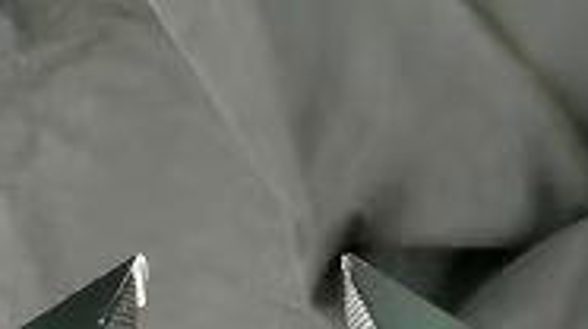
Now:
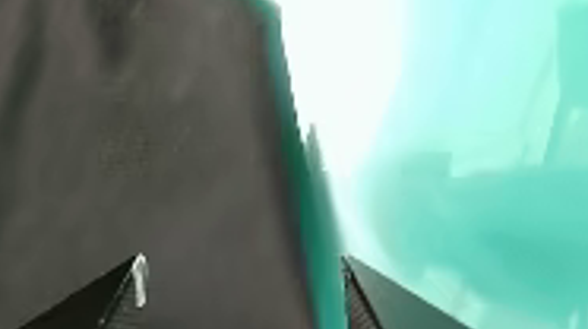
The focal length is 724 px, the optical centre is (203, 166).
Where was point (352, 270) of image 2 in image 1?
on the gripper
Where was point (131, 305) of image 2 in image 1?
on the gripper
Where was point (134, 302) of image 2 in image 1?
on the gripper
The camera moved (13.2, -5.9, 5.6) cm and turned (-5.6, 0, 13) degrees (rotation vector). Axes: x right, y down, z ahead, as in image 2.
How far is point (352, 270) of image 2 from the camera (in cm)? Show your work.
In image 1: it moves with the camera, so can't triangulate
Depth by eye ≈ 15.3 cm
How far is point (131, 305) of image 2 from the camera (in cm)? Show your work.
In image 1: it moves with the camera, so can't triangulate
Depth by eye ≈ 15.4 cm
